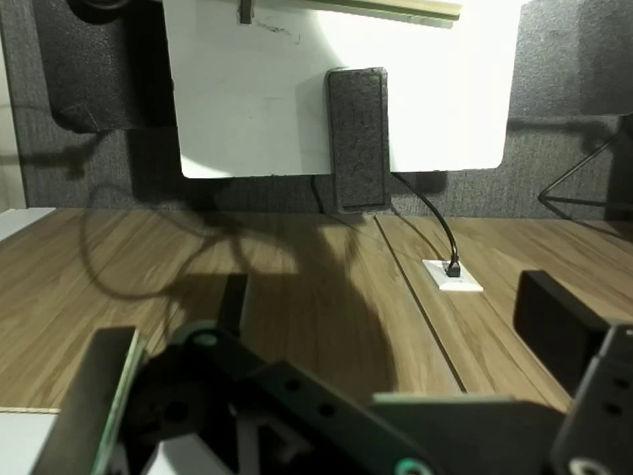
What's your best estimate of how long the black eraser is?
About 12.6 centimeters.
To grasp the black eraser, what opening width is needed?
About 5.2 centimeters.
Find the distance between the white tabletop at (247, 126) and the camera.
About 45.2 centimeters.
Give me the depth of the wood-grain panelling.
About 100.2 centimeters.
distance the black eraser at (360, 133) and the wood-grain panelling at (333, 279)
About 59.5 centimeters.
